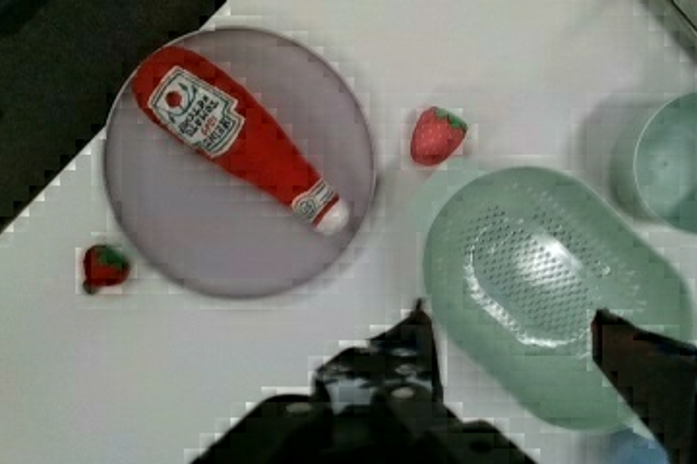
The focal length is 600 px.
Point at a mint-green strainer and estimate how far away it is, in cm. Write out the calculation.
Location: (537, 258)
Endpoints: (475, 358), (611, 210)
Span in the image = sqrt((611 - 475)^2 + (358 - 210)^2) = 201 px
True span ≈ 17.9 cm
Distance = focal length * true span / span in the image = 600 * 17.9 / 201 = 53.4 cm
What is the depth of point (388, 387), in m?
0.11
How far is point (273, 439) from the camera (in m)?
0.09
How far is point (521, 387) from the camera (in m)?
0.53
